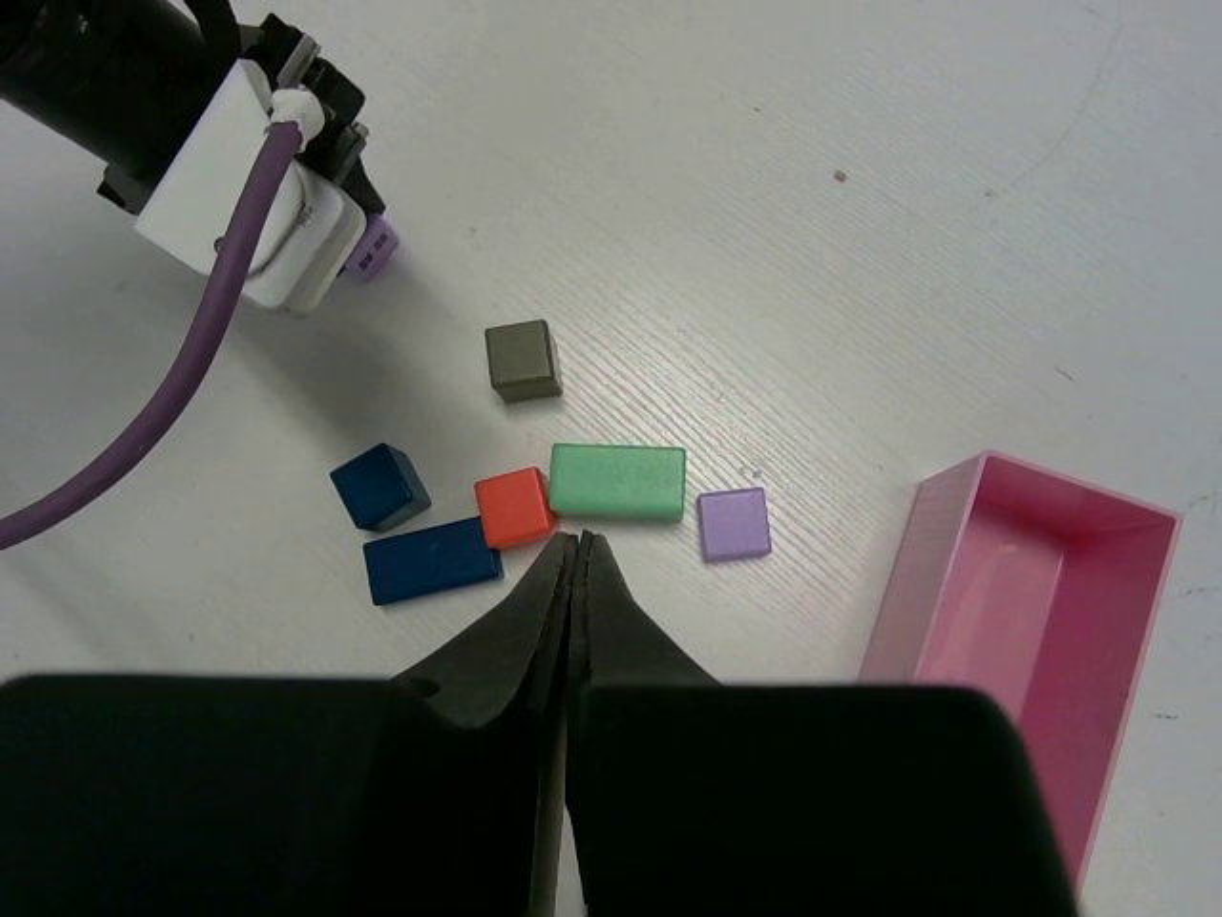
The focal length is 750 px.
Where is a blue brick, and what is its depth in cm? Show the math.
Position in the image: (426, 562)
Opposite edges: (368, 575), (487, 547)
Span in pixels = sqrt((487 - 368)**2 + (575 - 547)**2) = 122 px
Real span ~ 5.7 cm
Distance from the camera = focal length * real span / span in pixels = 750 * 5.7 / 122 = 35.0 cm
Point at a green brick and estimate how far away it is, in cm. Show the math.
Position in the image: (621, 482)
Opposite edges: (550, 479), (683, 484)
Span in pixels = sqrt((683 - 550)**2 + (484 - 479)**2) = 133 px
Real span ~ 5.8 cm
Distance from the camera = focal length * real span / span in pixels = 750 * 5.8 / 133 = 32.7 cm
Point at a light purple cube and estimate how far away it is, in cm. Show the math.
Position in the image: (736, 533)
Opposite edges: (699, 528), (767, 521)
Span in pixels = sqrt((767 - 699)**2 + (528 - 521)**2) = 68 px
Real span ~ 3.1 cm
Distance from the camera = focal length * real span / span in pixels = 750 * 3.1 / 68 = 34.2 cm
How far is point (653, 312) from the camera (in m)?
0.369
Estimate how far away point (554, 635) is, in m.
0.096
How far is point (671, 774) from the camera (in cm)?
3.1
